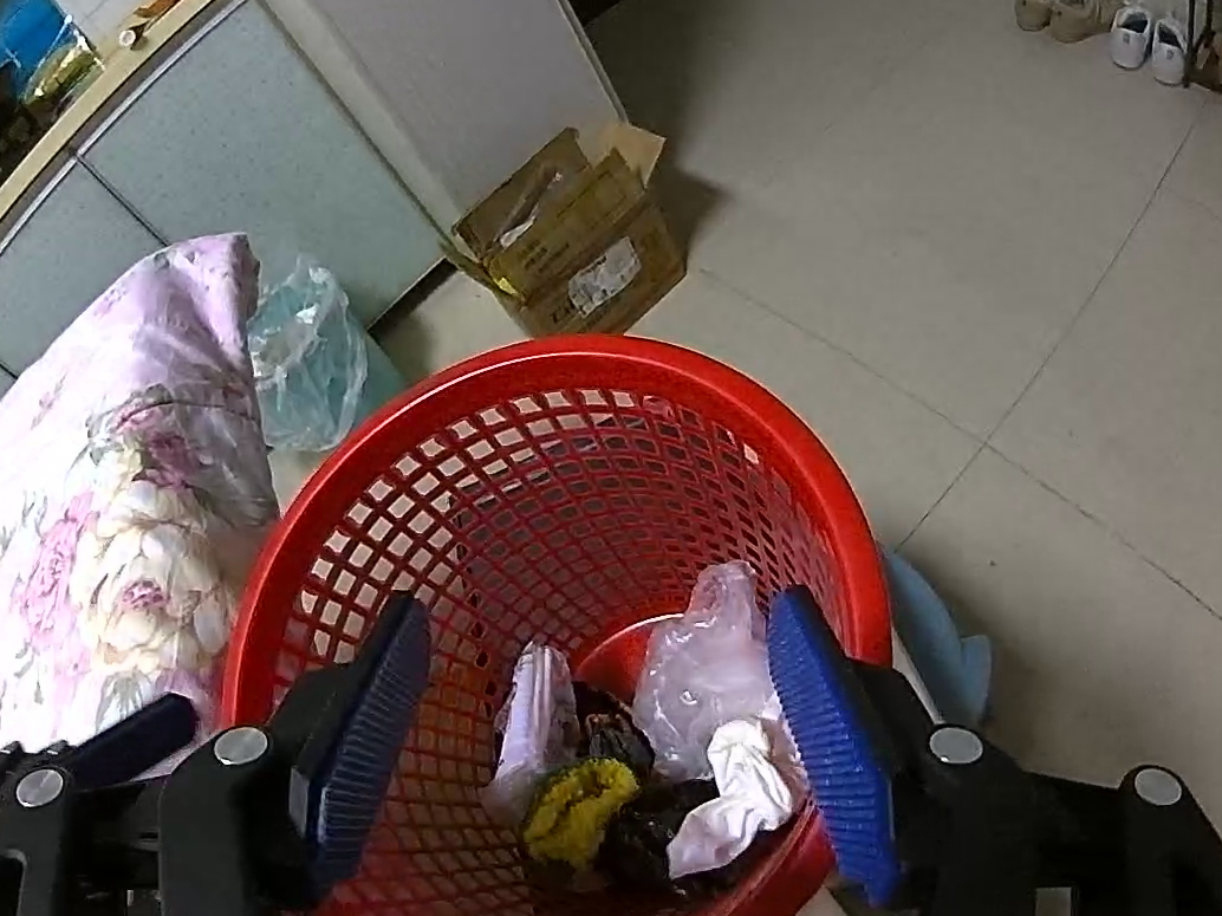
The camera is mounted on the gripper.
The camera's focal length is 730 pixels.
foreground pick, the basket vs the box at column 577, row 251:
basket
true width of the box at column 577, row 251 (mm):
281
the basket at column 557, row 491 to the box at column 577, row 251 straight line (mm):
792
